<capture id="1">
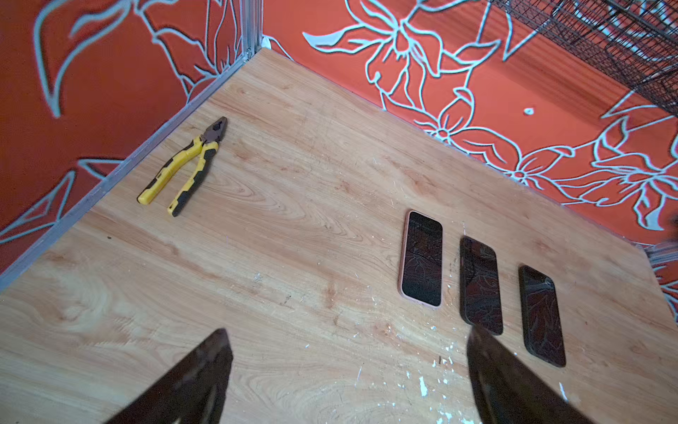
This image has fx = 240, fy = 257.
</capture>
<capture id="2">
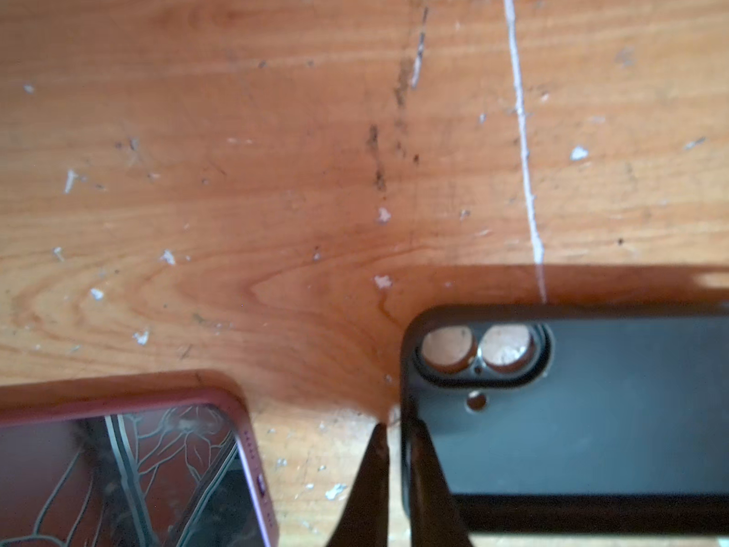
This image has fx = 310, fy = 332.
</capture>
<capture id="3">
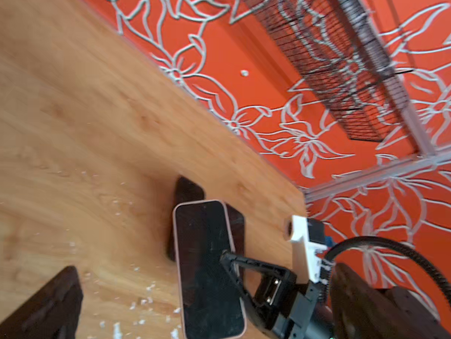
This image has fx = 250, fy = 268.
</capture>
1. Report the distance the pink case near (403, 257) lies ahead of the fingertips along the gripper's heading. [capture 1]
25.8 cm.
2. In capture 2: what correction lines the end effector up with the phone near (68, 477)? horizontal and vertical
Left: 10.8 cm, then down: 1.8 cm.
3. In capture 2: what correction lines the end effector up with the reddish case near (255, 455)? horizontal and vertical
Left: 4.6 cm, then down: 1.3 cm.
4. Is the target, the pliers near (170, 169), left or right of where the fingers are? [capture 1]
Left.
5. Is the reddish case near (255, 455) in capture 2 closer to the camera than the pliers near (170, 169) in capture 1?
Yes.
